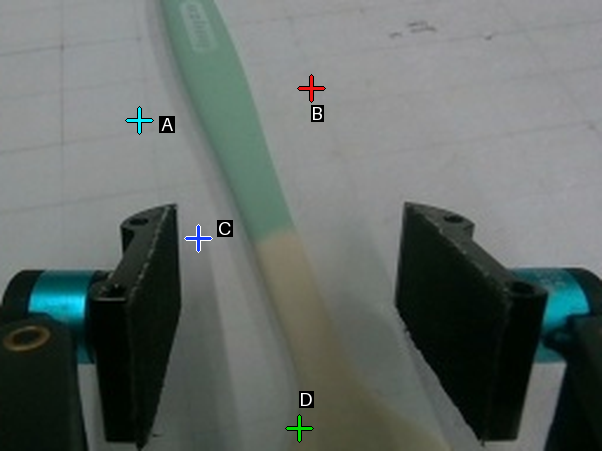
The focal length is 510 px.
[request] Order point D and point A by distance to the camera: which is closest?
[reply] Point D is nearer.
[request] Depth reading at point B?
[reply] About 5.9 inches from the camera.
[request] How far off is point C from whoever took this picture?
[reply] Looks like 4.7 inches.
